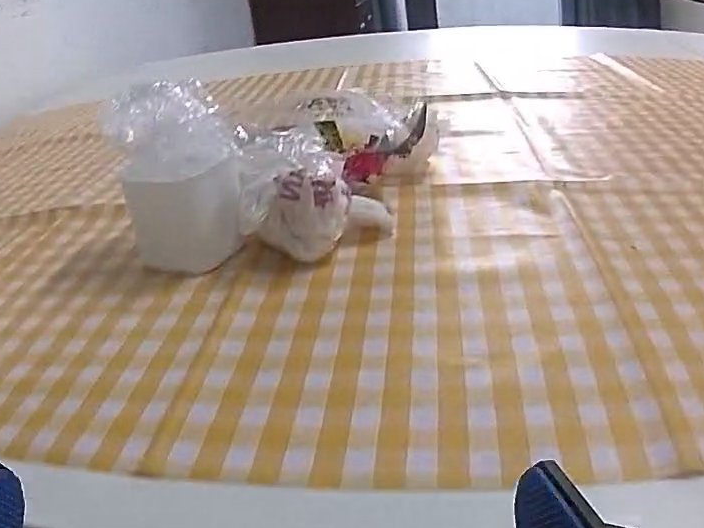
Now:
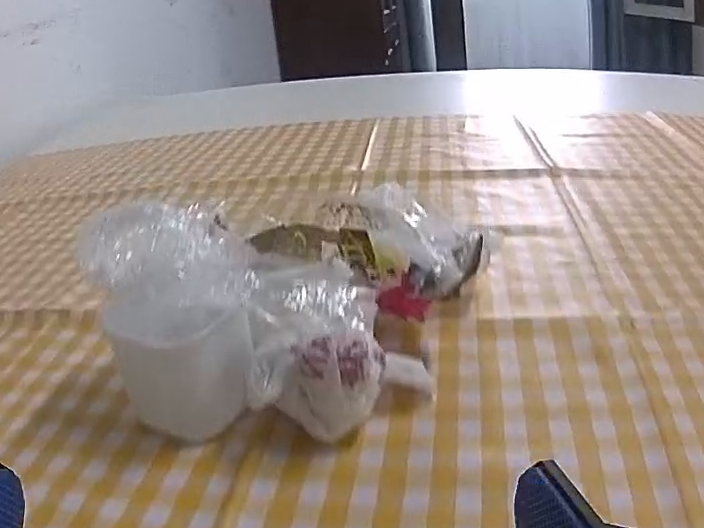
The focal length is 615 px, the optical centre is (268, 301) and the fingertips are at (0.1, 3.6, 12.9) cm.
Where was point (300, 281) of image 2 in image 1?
[279, 135]
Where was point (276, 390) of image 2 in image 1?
[262, 214]
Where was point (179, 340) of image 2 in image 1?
[182, 177]
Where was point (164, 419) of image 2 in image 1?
[169, 254]
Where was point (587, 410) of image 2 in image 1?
[526, 238]
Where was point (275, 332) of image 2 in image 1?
[260, 176]
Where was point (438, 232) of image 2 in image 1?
[392, 111]
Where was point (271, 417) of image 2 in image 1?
[258, 249]
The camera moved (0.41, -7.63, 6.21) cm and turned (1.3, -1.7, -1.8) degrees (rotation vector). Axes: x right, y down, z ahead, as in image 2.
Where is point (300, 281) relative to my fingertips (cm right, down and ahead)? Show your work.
Match in image 1: (279, 135)
Lens distortion: small
Corrected for the turn = (279, 135) rotated by (-1.3, 1.7, 1.8) degrees = (302, 150)
Shift in y = 150 - 281 = -131 px
Pixels from centre = 150 - 301 = -151 px
Depth = (focal length * move down - pixels from centre * move ahead) / shift = (615 * (-7.63) - (-151) * 6.21) / (-131) = (-4692.45 - (-937.71)) / (-131) = -3754.74 / (-131) = 28.7 cm
Right of the camera = (x - centre x) * depth / focal length = (300 - 268) * 28.7 / 615 = 1.5 cm
Down from the camera = (y - centre y) * depth / focal length = (281 - 301) * 28.7 / 615 = -0.9 cm
From the fingertips = (right, down, depth) - fingertips = (1.5, -0.9, 28.7) - (0.1, 3.6, 12.9) = (1.4, -4.5, 15.8) cm
Between the fingers? no
